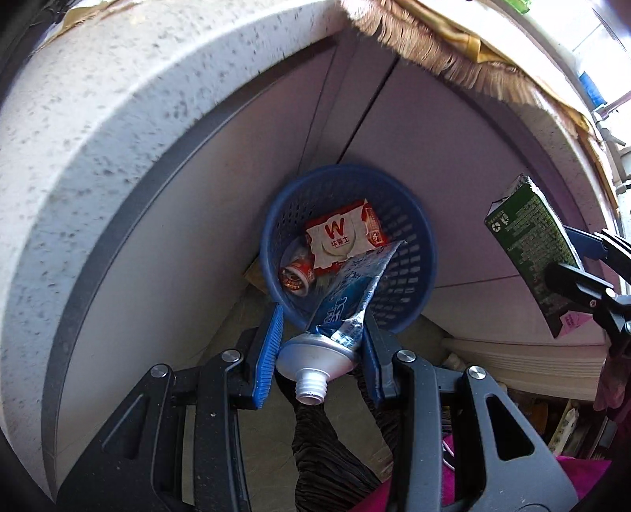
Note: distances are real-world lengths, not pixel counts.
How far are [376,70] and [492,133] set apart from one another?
0.133m

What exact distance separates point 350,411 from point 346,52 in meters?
0.973

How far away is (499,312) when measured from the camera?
46.5 cm

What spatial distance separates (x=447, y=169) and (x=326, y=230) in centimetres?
23.4

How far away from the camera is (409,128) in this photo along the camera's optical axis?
0.751 feet

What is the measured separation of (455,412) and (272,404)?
821 mm

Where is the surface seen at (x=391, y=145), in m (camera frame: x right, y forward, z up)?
(0.090, 0.266, 0.127)

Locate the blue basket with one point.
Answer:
[417,252]

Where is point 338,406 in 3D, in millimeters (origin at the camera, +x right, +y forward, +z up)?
(78, 741, -560)

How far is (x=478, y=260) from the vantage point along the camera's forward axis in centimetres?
36.6

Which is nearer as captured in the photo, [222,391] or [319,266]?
[222,391]

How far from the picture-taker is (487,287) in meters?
0.420

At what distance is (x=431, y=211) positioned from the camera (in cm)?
33.3

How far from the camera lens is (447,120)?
0.194 m

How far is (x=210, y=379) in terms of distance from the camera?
6.0 centimetres

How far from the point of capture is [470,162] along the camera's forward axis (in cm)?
22.3

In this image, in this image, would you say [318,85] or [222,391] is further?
[318,85]

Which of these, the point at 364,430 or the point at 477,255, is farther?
the point at 364,430
